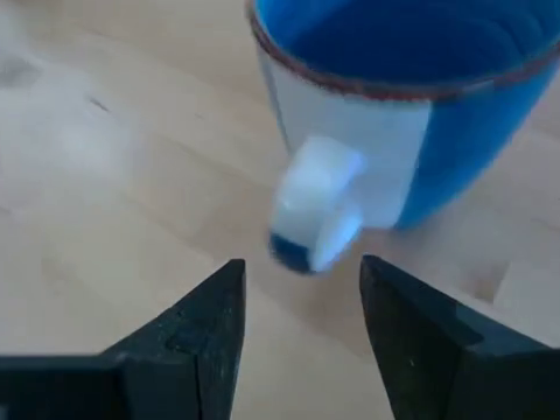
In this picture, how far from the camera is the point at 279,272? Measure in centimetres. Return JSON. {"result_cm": 18.3}
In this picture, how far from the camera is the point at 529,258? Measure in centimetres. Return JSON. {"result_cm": 16.7}
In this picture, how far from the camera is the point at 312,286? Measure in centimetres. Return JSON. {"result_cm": 17.7}
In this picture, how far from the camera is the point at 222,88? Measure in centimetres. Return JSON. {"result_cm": 24.6}
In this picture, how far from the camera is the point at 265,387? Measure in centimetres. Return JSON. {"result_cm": 16.0}
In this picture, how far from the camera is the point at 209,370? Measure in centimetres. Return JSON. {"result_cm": 6.0}
